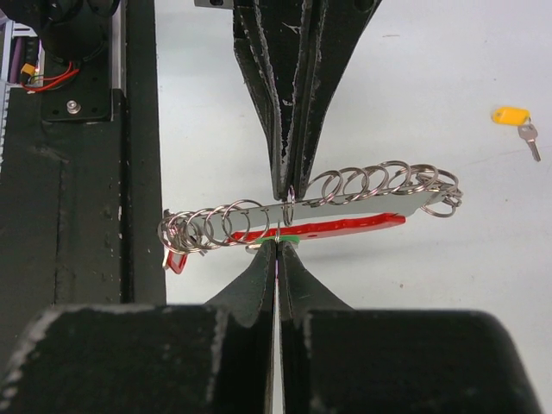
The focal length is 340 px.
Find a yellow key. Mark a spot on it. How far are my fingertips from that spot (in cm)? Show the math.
Where the fingertips would meet: at (277, 247), depth ≈ 14.9 cm
Yellow key: at (506, 116), depth ≈ 43.7 cm
Forward = object depth − fingertip depth = 43.7 − 14.9 = 28.8 cm
Right of the fingertips ≈ 29.8 cm
Down from the fingertips ≈ -13.9 cm
Total distance = √(forward² + right² + down²) = √(28.8² + 29.8² + (-13.9)²) = 43.7 cm
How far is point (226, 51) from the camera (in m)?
0.43
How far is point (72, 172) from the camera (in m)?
0.35
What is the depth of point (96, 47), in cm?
38.3
